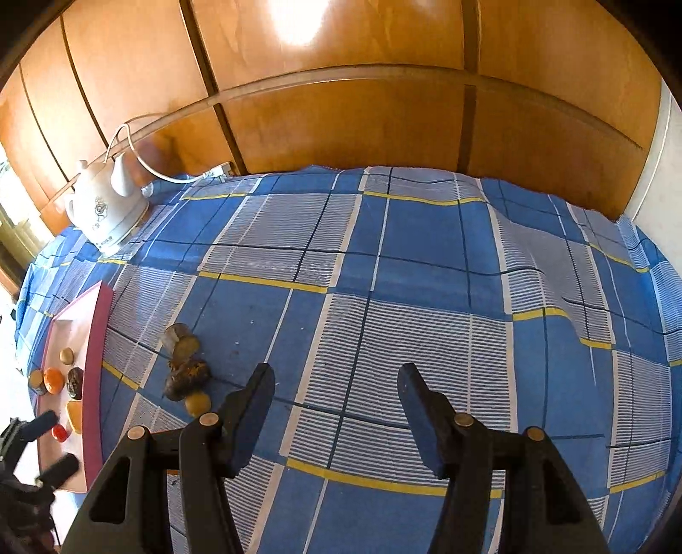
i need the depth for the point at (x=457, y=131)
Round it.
29 cm.
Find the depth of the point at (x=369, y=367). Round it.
20 cm.
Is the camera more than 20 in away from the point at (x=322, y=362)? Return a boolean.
False
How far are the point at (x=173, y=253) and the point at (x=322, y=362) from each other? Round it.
27 cm.
